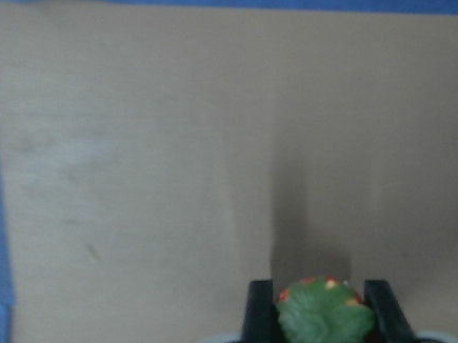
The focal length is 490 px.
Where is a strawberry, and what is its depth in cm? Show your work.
Pixel: (325, 320)
Edge pixels: (282, 330), (371, 330)
Span in the image = 371 − 282 = 89 px
Physical span ≈ 2.4 cm
Distance = focal length × physical span ÷ span in the image = 490 × 2.4 ÷ 89 = 13.2 cm
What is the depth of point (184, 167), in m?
0.153
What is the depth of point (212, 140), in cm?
15.2
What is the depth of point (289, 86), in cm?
14.9
